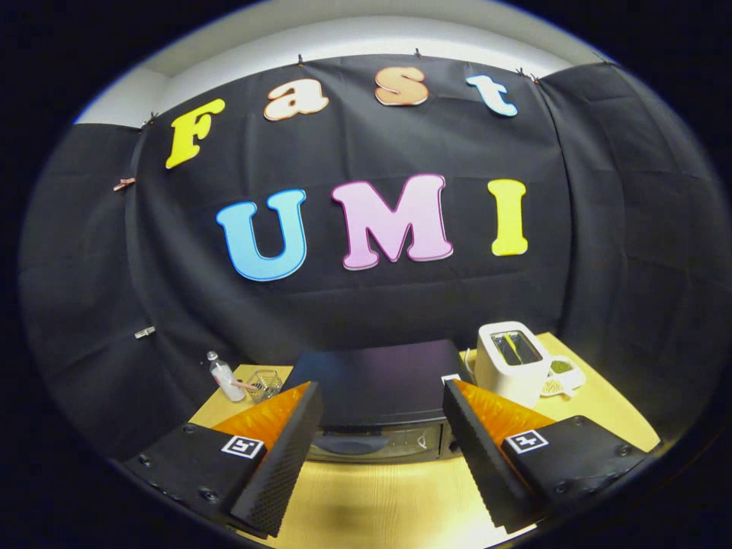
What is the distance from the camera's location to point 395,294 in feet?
2.782

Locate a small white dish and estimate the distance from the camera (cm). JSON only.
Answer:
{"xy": [562, 375], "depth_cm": 42.7}

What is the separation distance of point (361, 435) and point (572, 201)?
3.853 ft

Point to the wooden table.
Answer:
[386,503]

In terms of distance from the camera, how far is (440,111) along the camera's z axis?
714mm

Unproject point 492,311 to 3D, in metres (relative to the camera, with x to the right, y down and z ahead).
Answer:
(0.474, 0.157, 0.847)

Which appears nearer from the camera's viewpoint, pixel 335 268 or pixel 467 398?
pixel 467 398

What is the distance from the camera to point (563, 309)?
854 millimetres

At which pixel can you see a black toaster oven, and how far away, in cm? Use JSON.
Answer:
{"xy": [379, 385], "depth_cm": 36.3}

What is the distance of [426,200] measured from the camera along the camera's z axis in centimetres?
78.2

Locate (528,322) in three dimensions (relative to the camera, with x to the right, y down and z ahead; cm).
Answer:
(66.9, 22.0, 85.6)

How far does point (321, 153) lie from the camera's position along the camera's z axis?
2.496 ft

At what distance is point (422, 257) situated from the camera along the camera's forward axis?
2.697 feet

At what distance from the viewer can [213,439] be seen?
61mm

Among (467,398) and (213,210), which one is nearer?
(467,398)

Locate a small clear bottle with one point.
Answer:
[224,377]

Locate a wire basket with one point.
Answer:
(263, 383)

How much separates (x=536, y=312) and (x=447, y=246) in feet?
1.682

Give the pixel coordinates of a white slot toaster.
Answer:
[510,362]

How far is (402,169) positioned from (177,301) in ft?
3.500

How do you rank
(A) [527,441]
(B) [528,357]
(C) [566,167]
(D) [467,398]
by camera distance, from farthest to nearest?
(C) [566,167] > (B) [528,357] > (D) [467,398] > (A) [527,441]

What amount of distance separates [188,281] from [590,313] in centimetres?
171.2

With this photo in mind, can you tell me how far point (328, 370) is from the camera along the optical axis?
429 millimetres
